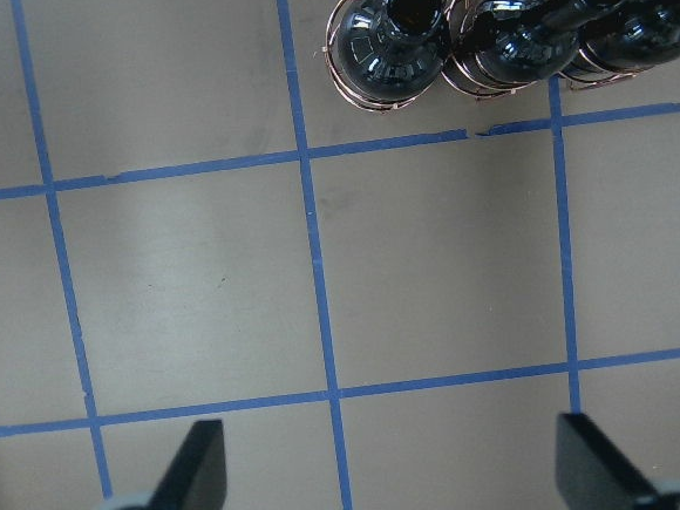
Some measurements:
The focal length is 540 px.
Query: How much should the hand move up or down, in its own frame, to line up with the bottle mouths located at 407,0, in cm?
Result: Up by 16.8 centimeters.
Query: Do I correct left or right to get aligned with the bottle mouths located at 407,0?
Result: Right.
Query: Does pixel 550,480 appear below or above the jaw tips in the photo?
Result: Below.
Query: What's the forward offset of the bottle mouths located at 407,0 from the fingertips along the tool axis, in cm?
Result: 14.4 centimeters.
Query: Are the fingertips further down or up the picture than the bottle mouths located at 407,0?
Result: Down.
